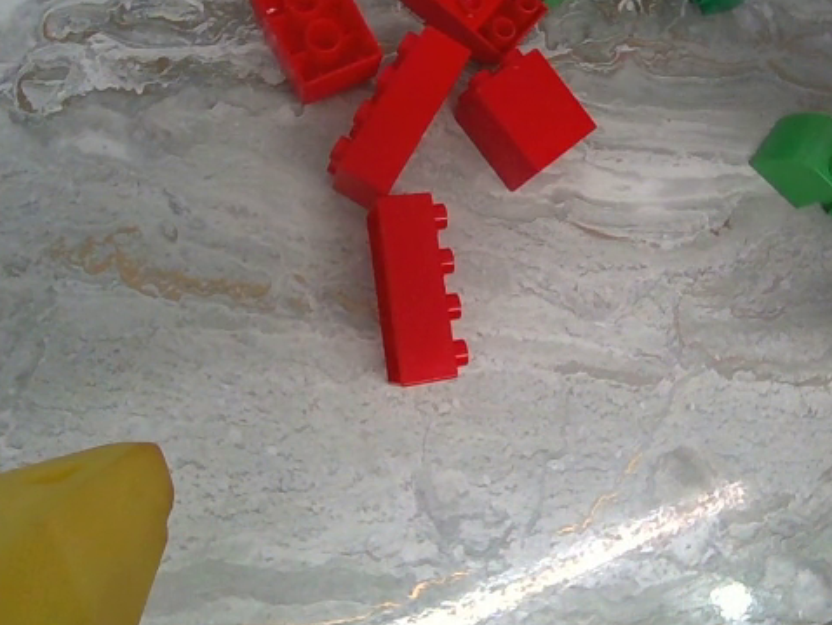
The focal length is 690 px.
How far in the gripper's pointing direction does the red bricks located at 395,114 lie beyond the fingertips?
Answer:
162 millimetres
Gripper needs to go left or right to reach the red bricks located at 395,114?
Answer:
left
